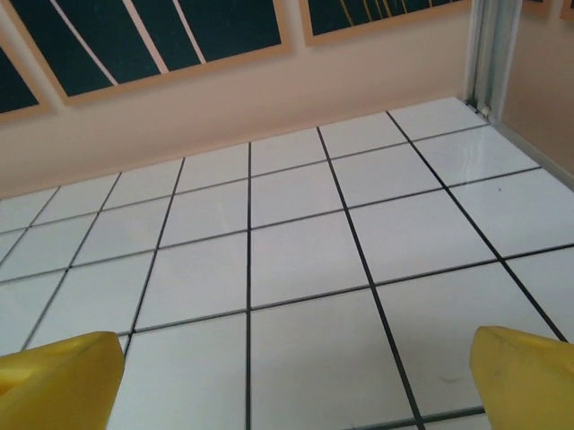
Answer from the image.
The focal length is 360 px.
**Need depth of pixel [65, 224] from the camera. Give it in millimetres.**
447 millimetres

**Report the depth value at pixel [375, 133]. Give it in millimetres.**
462 millimetres

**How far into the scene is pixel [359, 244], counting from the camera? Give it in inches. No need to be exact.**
12 inches

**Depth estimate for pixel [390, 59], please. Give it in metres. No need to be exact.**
0.49 metres

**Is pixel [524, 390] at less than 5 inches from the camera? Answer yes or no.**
Yes

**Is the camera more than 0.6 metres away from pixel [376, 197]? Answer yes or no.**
No

